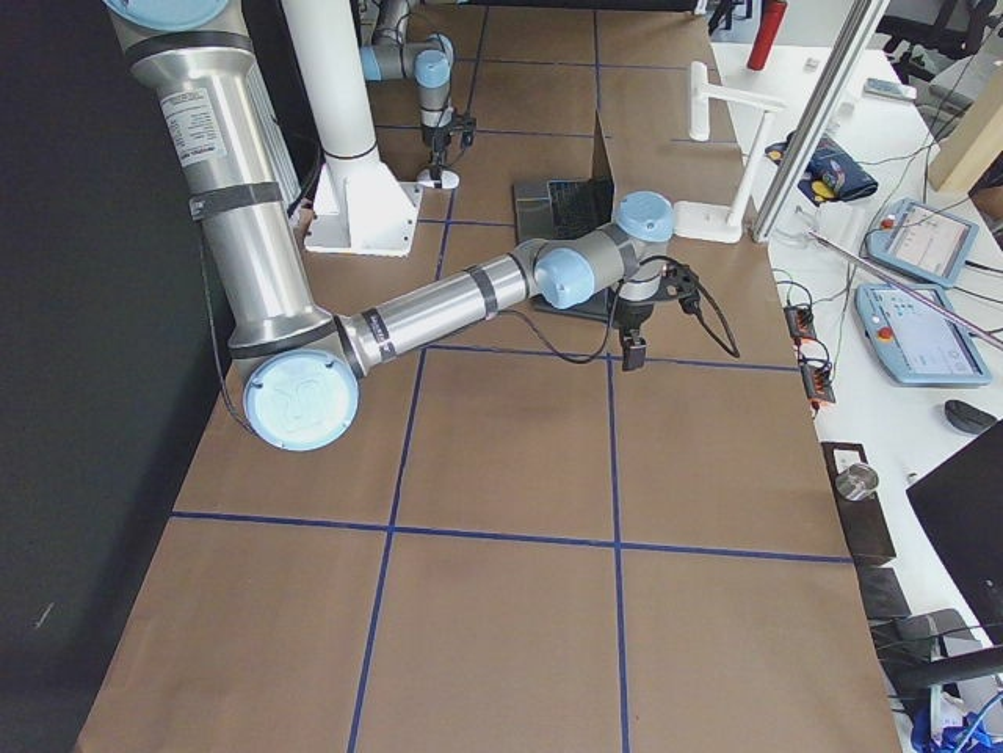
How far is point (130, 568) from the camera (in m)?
1.093
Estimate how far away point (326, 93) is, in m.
1.153
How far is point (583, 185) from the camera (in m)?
1.565
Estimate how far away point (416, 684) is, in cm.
88.7
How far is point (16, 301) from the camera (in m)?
0.759
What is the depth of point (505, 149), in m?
1.654
